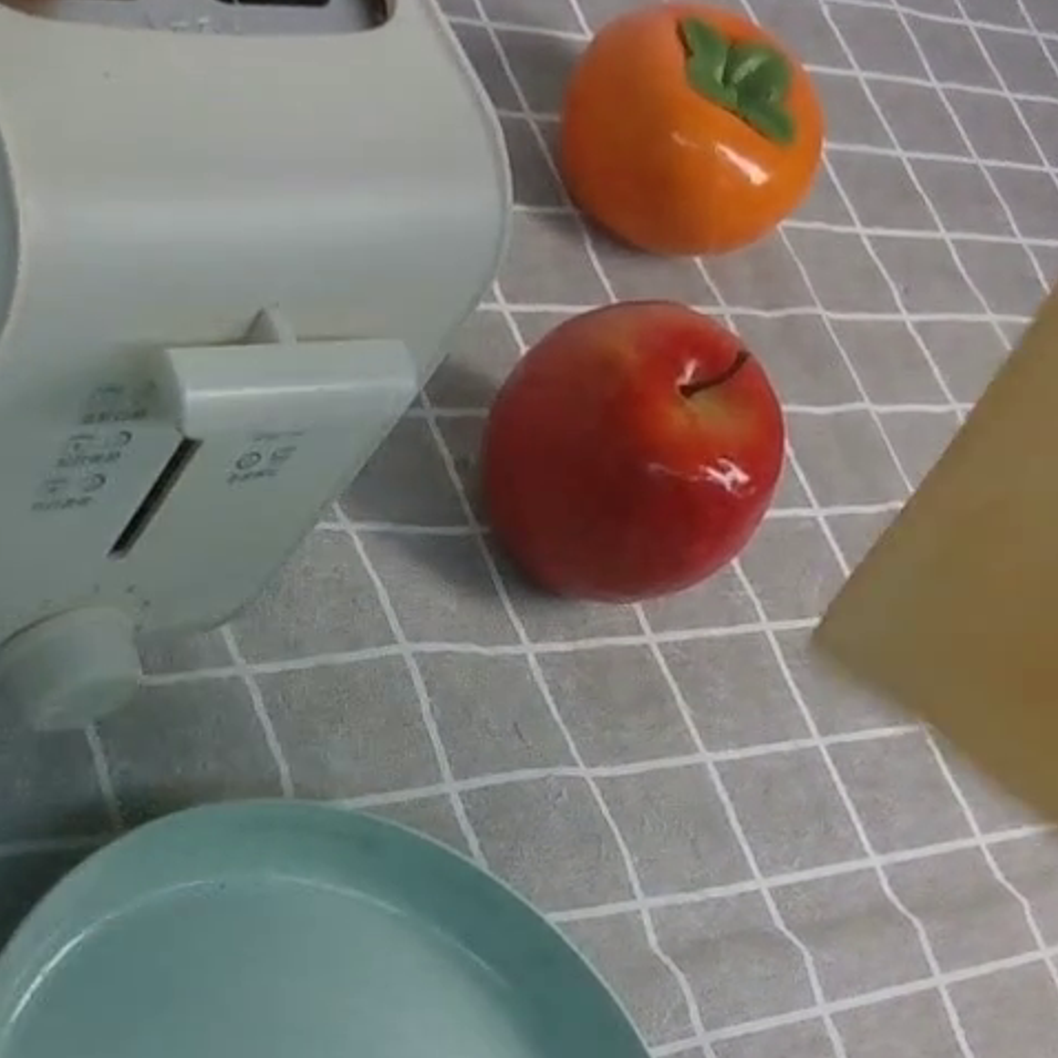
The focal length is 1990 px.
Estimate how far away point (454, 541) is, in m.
0.558
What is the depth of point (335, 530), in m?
0.534
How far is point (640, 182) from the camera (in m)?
0.627
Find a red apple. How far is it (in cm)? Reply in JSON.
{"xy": [631, 445], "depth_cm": 51.5}
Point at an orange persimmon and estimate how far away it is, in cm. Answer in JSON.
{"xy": [687, 122], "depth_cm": 61.4}
